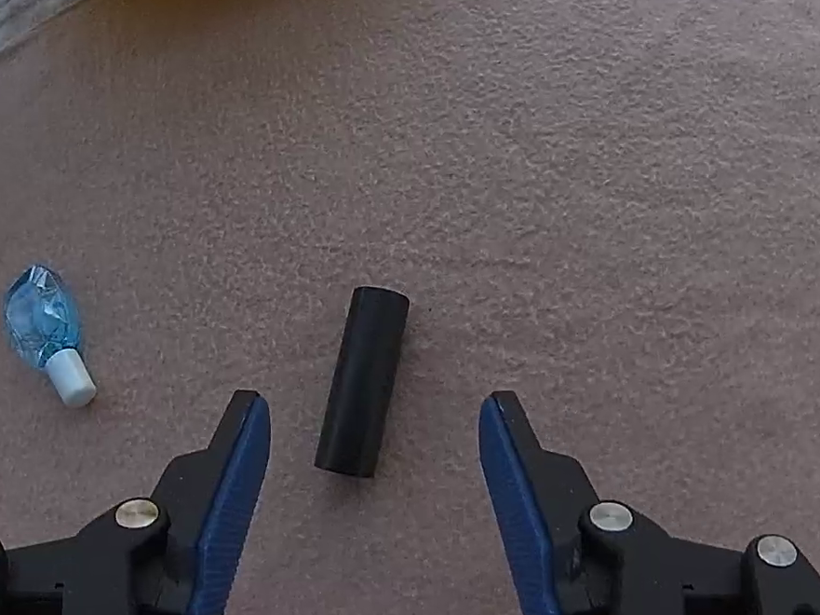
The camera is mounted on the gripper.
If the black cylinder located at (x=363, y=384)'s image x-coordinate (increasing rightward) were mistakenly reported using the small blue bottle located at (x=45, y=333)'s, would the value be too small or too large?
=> too small
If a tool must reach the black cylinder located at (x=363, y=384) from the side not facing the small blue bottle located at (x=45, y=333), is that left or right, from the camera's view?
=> right
